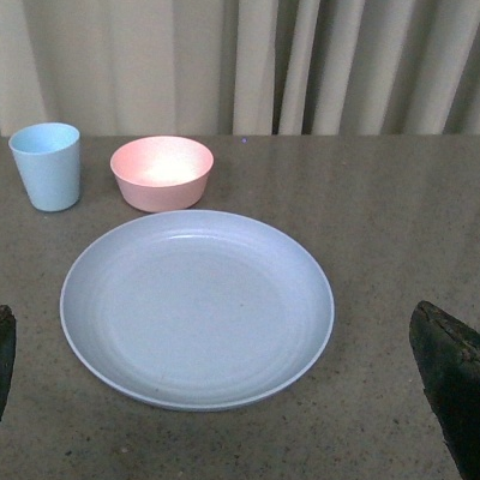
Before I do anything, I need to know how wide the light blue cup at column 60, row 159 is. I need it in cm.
Close to 6.8cm.

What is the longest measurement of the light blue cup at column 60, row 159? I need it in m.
It's 0.104m long.

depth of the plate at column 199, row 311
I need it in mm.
414mm from the camera.

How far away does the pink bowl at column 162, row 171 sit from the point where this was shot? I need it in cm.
Its depth is about 61.6cm.

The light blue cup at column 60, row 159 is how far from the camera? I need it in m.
Around 0.516m.

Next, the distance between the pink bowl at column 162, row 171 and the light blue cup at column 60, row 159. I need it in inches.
approx 5.8in

